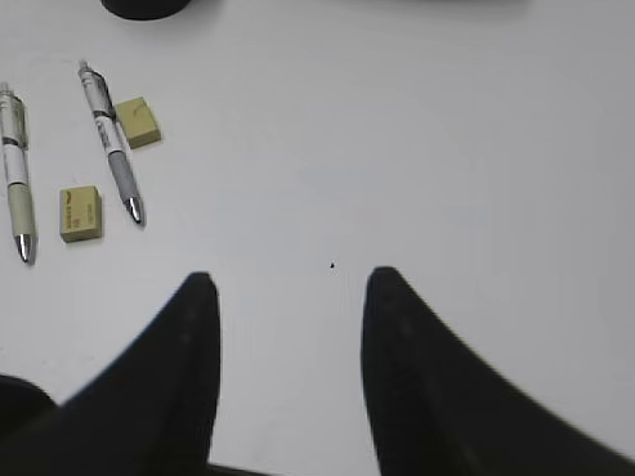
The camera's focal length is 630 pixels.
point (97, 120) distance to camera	15.9 in.
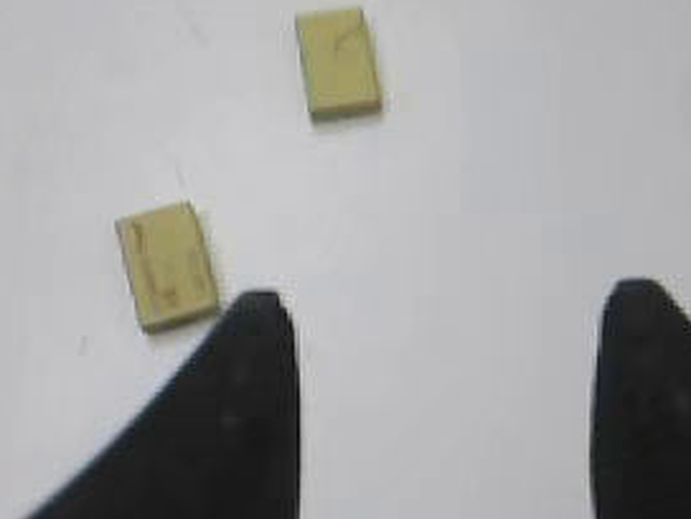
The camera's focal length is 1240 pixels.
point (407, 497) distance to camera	12.9 in.
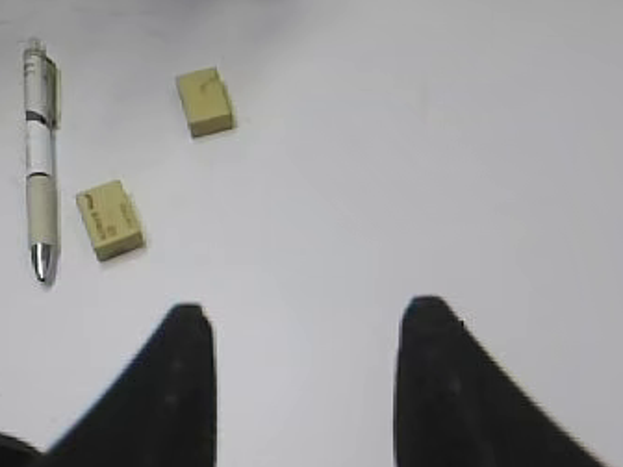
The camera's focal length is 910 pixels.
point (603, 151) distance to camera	15.8 in.
